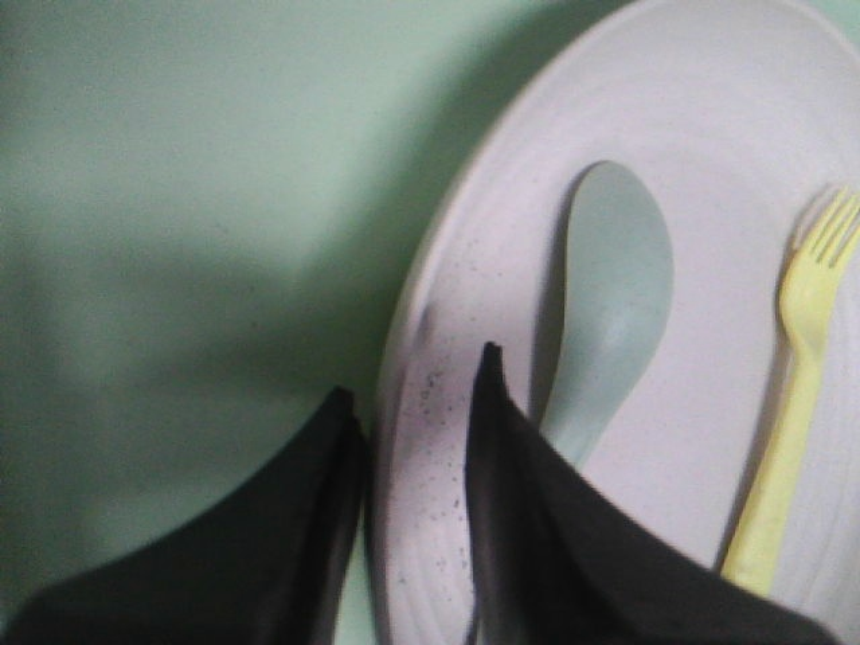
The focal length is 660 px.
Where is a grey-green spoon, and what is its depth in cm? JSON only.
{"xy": [620, 247], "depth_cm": 16.3}
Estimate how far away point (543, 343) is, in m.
0.166
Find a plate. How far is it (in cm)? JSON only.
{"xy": [723, 100], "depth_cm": 18.7}
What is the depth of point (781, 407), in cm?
22.2
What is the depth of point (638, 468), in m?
0.189
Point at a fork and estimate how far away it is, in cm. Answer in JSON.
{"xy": [820, 261], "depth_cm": 22.5}
